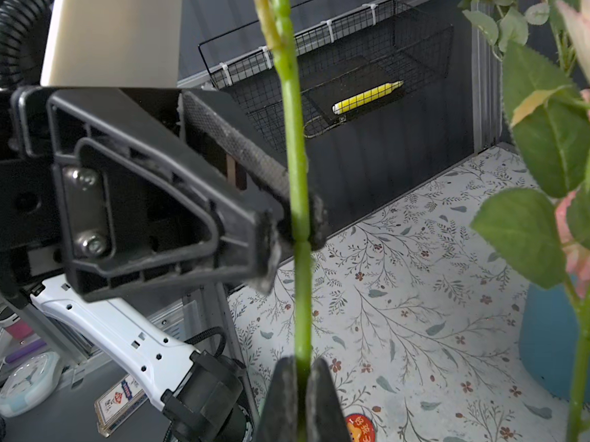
Q1. Is the leaf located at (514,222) too wide for a parallel gripper with a 8 centimeters stroke?
(A) Yes
(B) No
A1. B

Q2. Compared to the leaf, which way vertically is the blue vase in the image, down or up?
(A) down
(B) up
A2. A

Q3. Would a robot that picked up the leaf and carried it to the blue vase need to move it farther from the camera or closer to the camera?
(A) farther
(B) closer
A3. A

